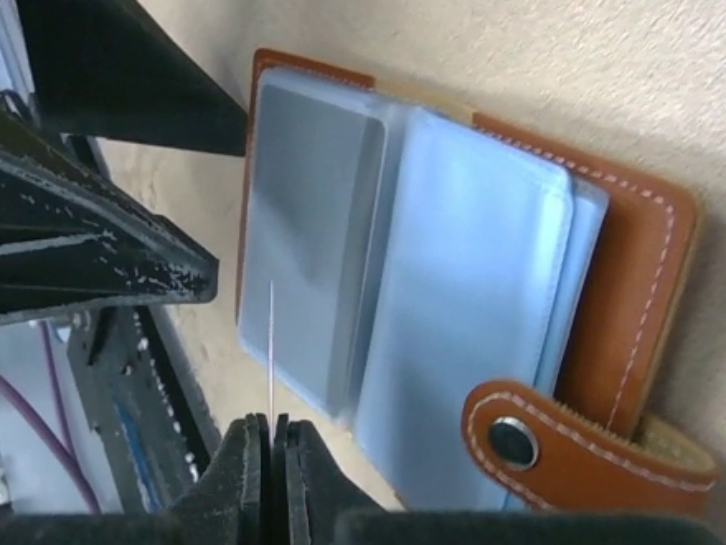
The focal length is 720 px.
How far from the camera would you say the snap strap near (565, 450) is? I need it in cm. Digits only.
12.2

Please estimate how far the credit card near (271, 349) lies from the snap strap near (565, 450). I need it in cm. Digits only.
12.7

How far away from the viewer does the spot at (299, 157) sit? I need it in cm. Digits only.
20.7

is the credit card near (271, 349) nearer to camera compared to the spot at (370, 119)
No

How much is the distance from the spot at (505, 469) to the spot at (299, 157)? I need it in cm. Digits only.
11.1

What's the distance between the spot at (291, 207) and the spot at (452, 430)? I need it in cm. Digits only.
8.4

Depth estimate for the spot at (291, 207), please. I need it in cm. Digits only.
21.3

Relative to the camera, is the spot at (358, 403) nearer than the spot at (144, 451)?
Yes

